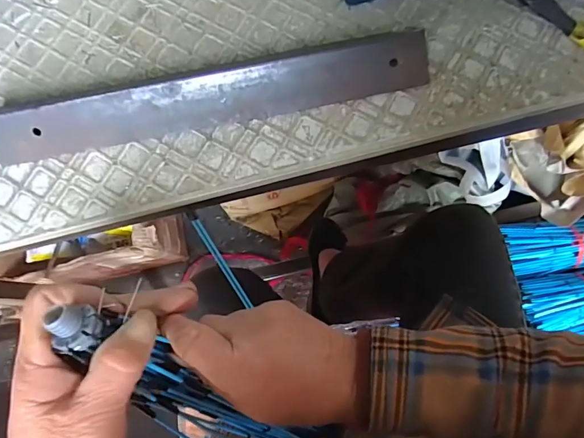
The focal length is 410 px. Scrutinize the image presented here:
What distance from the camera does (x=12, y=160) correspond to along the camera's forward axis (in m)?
0.322

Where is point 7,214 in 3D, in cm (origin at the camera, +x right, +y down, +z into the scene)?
(-20.5, -0.2, 31.9)

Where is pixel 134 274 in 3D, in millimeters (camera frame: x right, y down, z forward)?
(-395, 145, 1071)

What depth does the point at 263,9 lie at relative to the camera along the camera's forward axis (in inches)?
13.10

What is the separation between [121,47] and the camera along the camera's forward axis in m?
0.341

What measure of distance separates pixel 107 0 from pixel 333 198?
2.321ft

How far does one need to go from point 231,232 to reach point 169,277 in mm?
190

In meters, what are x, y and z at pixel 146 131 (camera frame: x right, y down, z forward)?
(-0.105, -0.062, 0.317)

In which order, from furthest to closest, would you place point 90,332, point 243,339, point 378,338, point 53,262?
point 53,262
point 378,338
point 243,339
point 90,332

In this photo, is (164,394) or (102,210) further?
(102,210)

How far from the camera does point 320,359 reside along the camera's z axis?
0.800ft

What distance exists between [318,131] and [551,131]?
25.91 inches

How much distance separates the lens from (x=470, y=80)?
0.975ft

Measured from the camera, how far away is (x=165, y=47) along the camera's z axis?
336 millimetres

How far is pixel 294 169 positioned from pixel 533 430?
22.5cm

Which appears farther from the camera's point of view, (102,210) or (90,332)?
(102,210)

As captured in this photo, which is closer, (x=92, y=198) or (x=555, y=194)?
(x=92, y=198)

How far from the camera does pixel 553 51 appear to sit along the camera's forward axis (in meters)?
0.293

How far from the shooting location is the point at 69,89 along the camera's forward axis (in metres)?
0.338

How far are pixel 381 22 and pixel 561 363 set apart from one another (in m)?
0.268

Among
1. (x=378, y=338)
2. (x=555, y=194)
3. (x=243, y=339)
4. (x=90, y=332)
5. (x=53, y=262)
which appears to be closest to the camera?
(x=90, y=332)

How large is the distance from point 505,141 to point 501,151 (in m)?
0.021

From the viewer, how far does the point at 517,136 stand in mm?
794
